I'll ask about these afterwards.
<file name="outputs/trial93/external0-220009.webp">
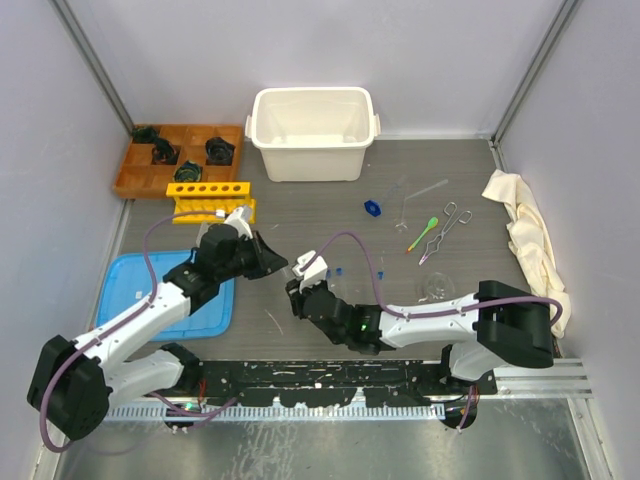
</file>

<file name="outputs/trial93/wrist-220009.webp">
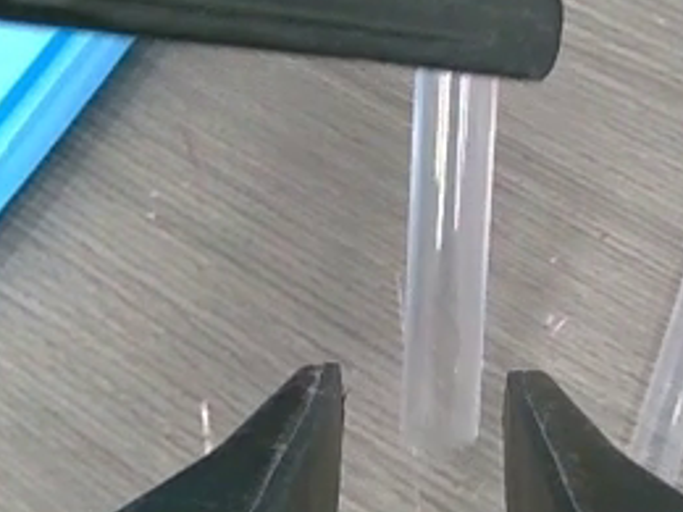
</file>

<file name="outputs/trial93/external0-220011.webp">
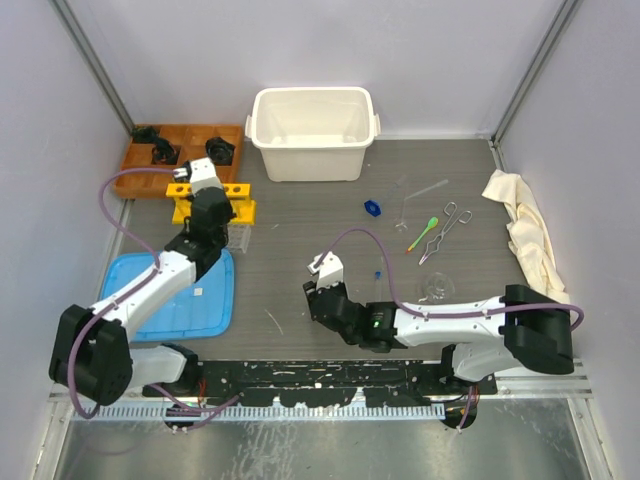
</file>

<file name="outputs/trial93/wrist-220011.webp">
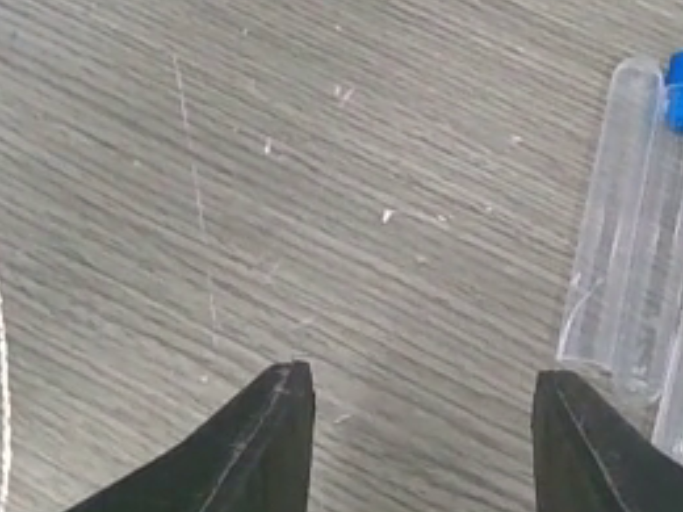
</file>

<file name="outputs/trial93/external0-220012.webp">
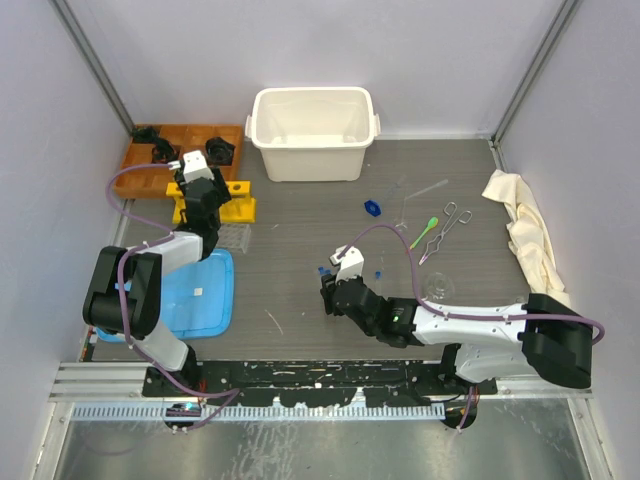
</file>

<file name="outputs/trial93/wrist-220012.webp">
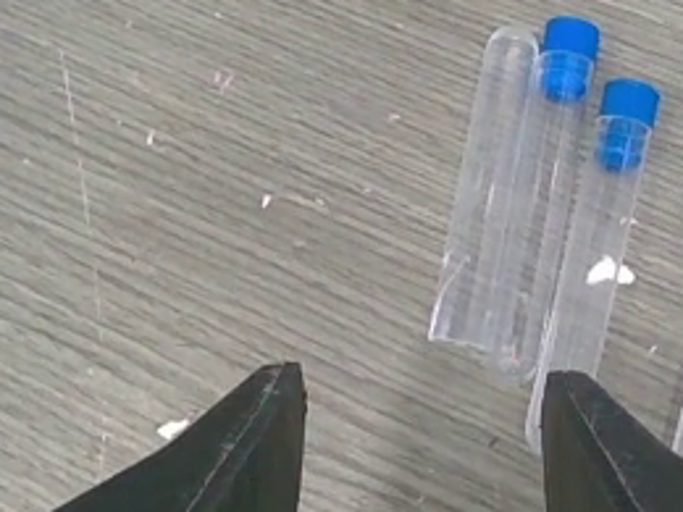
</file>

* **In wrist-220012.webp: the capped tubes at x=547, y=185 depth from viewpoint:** 231 mm
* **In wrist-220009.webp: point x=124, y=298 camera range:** 293 mm
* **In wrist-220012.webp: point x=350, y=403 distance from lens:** 236 mm
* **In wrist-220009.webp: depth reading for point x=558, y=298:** 270 mm
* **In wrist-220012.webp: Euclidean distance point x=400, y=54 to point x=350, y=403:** 85 mm
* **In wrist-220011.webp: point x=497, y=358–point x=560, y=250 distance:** 30 mm
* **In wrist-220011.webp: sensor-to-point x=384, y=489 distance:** 236 mm
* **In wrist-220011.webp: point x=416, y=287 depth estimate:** 245 mm
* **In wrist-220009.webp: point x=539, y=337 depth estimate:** 267 mm
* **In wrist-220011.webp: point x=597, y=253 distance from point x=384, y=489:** 73 mm
